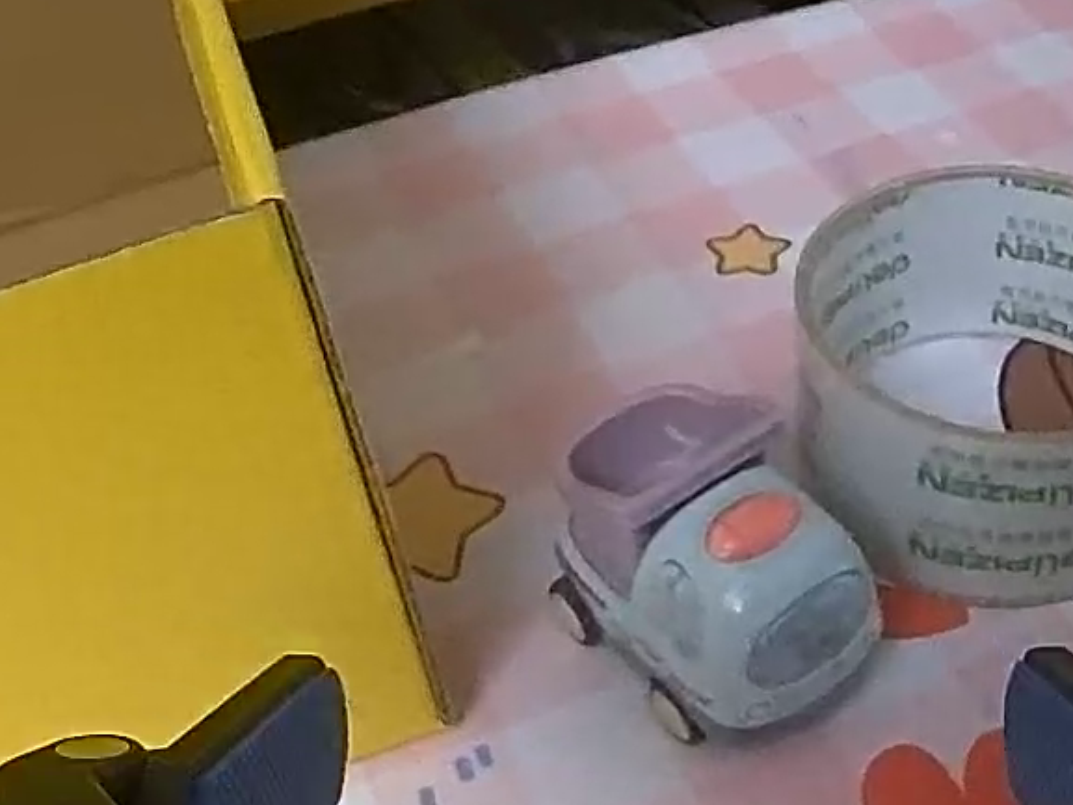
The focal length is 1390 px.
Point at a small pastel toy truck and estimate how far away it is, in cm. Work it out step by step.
Position in the image: (702, 564)
Endpoints: (613, 413), (788, 718)
Size in the image = sqrt((788 - 613)**2 + (718 - 413)**2) = 352 px
Real size ~ 6.1 cm
Depth = focal length * real size / size in the image = 1390 * 6.1 / 352 = 24.1 cm
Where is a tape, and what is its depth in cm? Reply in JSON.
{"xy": [930, 277], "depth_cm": 30.3}
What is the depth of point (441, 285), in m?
0.340
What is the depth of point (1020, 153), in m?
0.368
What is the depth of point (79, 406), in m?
0.168
